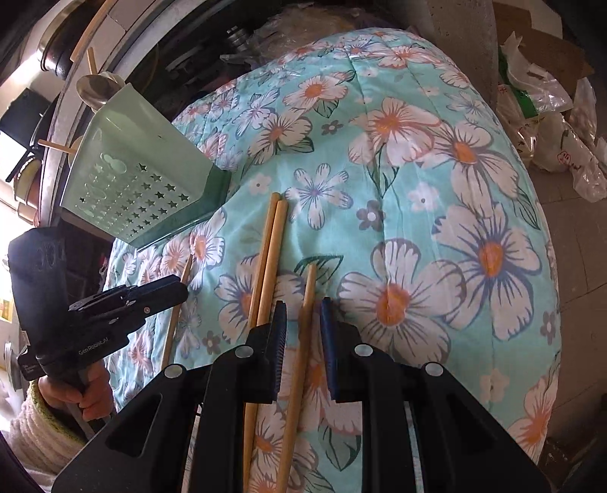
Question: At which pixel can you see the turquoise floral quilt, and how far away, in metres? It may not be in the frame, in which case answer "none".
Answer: x=417, y=212, 0.104 m

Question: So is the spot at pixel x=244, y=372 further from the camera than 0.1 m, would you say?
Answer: No.

